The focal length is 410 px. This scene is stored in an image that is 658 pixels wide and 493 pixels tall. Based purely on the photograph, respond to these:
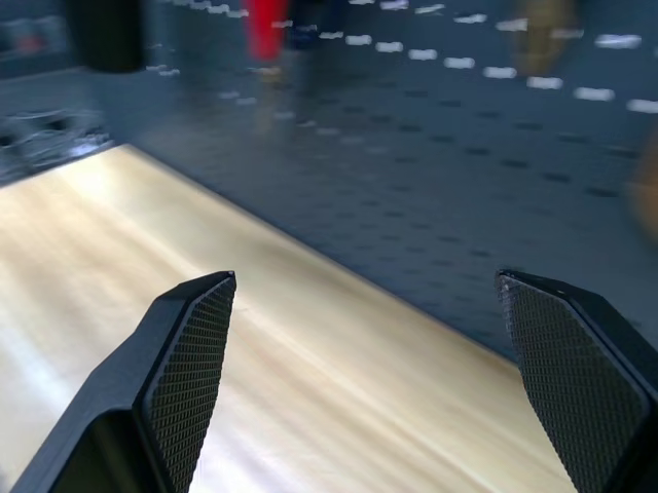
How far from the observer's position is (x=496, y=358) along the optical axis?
310 millimetres

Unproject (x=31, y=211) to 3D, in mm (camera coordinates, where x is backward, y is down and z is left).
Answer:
(-455, -40, 331)

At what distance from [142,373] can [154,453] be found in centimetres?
1.2

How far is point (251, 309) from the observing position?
0.344 m

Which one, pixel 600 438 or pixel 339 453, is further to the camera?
pixel 339 453

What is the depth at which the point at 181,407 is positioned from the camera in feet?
0.227

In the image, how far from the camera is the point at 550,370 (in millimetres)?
81

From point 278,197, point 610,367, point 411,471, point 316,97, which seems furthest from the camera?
point 278,197

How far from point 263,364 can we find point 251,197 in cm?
19.3

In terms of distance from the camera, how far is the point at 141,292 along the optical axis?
359 millimetres

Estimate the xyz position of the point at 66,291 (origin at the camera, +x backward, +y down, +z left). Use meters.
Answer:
(-0.360, 0.040, 0.230)

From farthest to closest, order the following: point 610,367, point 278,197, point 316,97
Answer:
point 278,197
point 316,97
point 610,367

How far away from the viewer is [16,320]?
33.3 cm

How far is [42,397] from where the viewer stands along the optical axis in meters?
0.281

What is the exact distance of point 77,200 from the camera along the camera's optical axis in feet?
1.548

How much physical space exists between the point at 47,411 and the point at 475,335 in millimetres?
315

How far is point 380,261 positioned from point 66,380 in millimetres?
257

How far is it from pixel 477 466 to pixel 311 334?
0.480 feet

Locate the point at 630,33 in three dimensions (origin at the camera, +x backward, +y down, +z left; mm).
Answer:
(-172, -91, -131)

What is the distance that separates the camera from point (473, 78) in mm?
222

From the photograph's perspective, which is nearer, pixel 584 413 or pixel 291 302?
pixel 584 413
